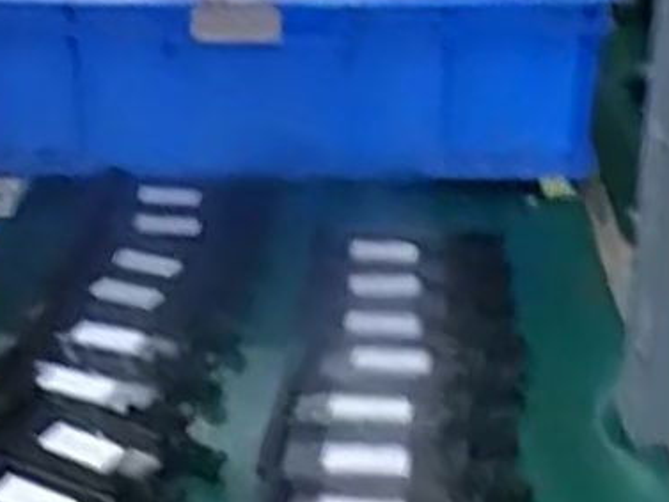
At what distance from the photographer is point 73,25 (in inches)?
31.97

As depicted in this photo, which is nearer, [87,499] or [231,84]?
[87,499]

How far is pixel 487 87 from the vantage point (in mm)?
827

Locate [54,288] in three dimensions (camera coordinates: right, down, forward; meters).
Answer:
(-0.150, 0.020, 0.726)

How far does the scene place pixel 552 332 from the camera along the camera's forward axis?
68.7 centimetres

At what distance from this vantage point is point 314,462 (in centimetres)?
57.5

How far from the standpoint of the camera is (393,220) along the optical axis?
31.60 inches

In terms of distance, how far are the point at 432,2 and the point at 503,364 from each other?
0.25 m

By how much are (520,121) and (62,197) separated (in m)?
0.29

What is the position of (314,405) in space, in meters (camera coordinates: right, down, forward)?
(-0.009, 0.068, 0.607)

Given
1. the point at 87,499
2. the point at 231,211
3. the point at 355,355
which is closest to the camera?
the point at 87,499

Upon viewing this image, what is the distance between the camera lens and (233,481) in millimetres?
565

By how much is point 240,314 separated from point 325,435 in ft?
0.41

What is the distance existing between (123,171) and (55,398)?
260 millimetres

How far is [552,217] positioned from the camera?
0.81 metres

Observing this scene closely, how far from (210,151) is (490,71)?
182 millimetres

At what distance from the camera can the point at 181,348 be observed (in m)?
0.66

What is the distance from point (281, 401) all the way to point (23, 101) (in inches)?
13.25

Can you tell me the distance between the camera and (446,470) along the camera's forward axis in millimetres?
561

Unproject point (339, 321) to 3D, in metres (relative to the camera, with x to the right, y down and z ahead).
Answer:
(0.003, 0.036, 0.691)

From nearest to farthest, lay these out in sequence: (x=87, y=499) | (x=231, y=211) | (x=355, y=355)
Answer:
(x=87, y=499), (x=355, y=355), (x=231, y=211)

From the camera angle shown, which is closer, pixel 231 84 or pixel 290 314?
pixel 290 314

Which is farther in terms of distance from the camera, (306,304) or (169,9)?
(169,9)
